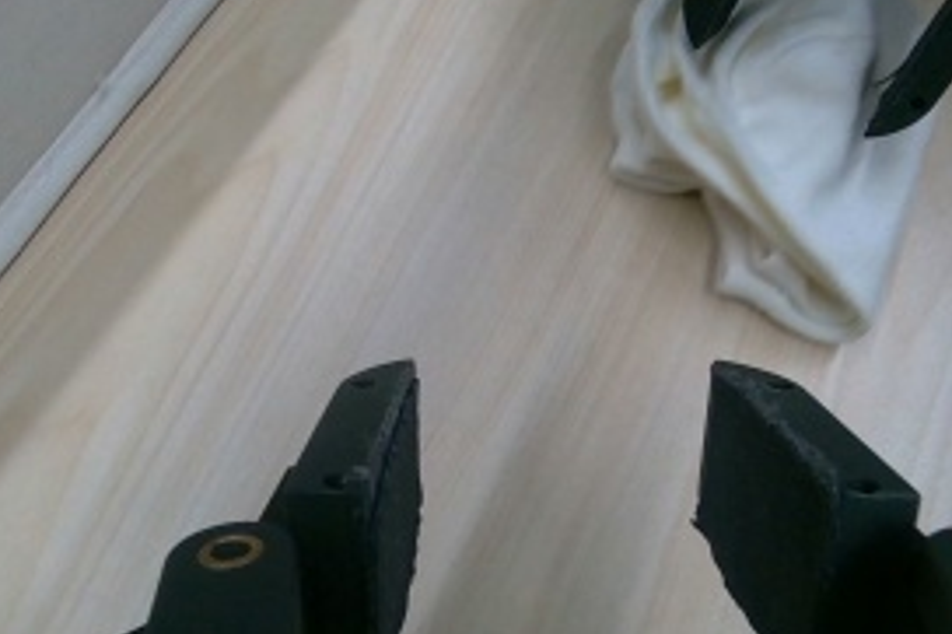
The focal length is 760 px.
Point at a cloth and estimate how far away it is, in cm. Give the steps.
Position in the image: (785, 145)
Opposite edges: (614, 83), (917, 171)
Size in pixels = √((917 − 614)² + (171 − 83)²) = 316 px
True size ≈ 7.8 cm
Distance = focal length × true size ÷ size in pixels = 760 × 7.8 ÷ 316 = 18.8 cm
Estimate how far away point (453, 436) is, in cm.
17.6
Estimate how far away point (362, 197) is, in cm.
19.9
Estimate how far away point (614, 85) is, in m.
0.20
